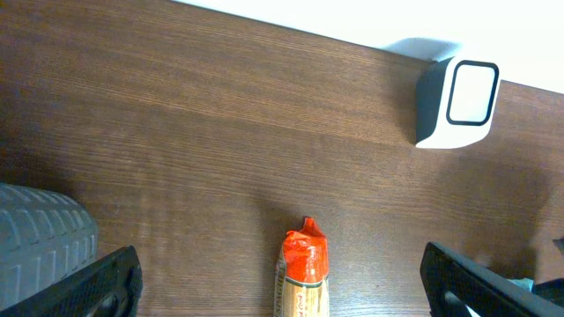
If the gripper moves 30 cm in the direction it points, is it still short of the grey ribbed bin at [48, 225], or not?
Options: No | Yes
No
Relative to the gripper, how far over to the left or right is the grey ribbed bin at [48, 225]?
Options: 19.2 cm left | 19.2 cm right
19.2 cm left
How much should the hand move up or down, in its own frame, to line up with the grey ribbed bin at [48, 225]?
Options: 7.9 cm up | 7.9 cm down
7.9 cm down
